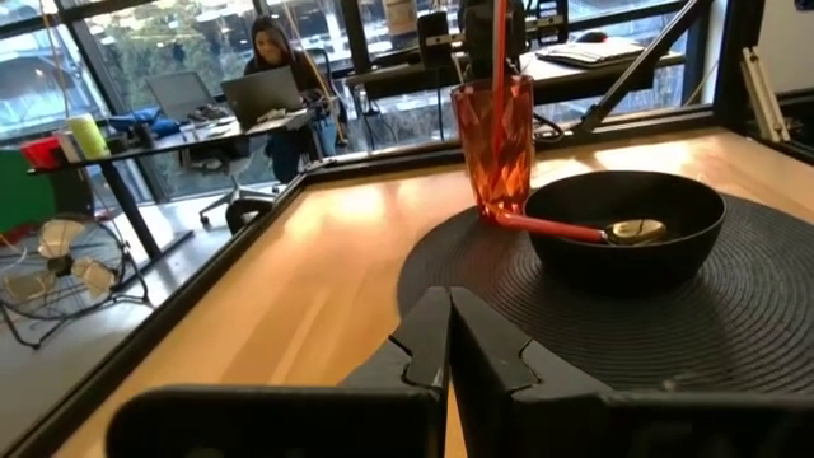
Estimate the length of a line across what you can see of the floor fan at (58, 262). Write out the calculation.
True size ≈ 55.1 cm
Edges: (43, 224), (80, 316)
Size in pixels = sqrt((80 - 43)^2 + (316 - 224)^2) = 99 px
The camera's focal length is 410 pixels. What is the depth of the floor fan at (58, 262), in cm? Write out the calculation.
Depth = focal length * true size / size in pixels = 410 * 55.1 / 99 = 228.2 cm
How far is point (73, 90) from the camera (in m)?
3.64
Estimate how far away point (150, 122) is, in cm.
251.1
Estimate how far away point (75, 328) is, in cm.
222.0
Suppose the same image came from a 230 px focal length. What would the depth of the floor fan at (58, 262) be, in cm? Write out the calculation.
Depth = focal length * true size / size in pixels = 230 * 55.1 / 99 = 128.0 cm
